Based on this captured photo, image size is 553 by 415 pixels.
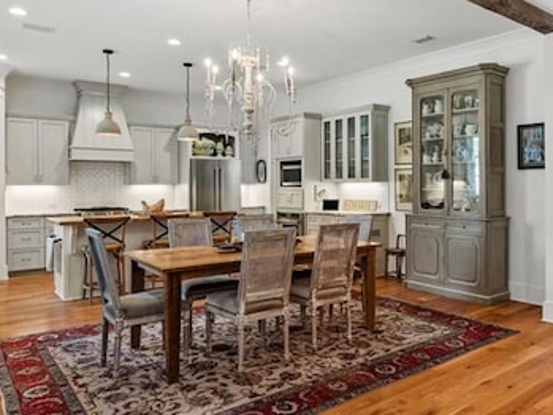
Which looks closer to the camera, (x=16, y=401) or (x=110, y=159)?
(x=16, y=401)

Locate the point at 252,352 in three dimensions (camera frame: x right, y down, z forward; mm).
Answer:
(-154, 1072, 3796)

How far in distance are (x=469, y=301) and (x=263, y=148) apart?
197 inches

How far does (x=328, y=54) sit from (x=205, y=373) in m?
3.96

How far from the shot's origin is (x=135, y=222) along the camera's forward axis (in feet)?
19.8

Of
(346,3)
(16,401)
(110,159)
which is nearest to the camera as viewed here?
(16,401)

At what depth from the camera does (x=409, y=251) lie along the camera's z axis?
19.0ft

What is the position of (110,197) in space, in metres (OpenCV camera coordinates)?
(-2.64, -0.19, 8.47)

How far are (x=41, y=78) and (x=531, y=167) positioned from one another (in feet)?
22.9

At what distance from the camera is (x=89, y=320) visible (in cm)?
495

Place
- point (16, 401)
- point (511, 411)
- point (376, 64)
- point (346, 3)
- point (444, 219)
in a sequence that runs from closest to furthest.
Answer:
point (511, 411)
point (16, 401)
point (346, 3)
point (444, 219)
point (376, 64)

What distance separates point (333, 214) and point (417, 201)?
4.98ft

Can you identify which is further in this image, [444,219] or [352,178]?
[352,178]

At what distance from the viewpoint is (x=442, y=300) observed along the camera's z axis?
16.9 ft

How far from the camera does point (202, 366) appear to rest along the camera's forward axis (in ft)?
11.8

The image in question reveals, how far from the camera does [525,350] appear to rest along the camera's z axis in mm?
3562

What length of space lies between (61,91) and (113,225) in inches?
132

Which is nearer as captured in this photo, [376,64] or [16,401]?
[16,401]

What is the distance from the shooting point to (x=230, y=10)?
439 cm

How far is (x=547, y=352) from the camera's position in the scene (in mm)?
3508

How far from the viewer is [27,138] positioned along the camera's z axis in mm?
7704

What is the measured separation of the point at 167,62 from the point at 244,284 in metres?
4.15

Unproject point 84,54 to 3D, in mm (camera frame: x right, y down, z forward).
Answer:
(-2293, -1880, 6296)
